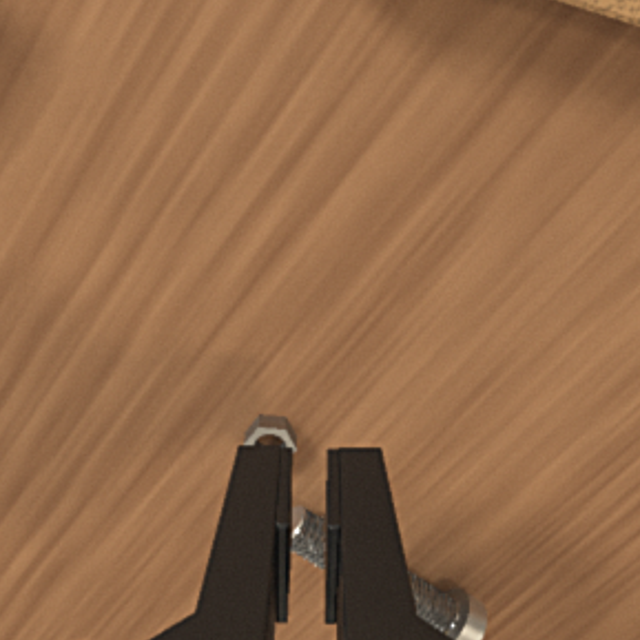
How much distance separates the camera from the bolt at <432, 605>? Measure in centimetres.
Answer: 18.1 centimetres
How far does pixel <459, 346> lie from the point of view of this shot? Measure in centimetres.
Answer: 16.2 centimetres
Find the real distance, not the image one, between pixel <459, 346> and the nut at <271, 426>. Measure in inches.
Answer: 1.6 inches
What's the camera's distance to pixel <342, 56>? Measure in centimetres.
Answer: 13.8 centimetres
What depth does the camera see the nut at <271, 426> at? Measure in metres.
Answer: 0.166 metres
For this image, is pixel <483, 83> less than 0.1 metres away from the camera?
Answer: No
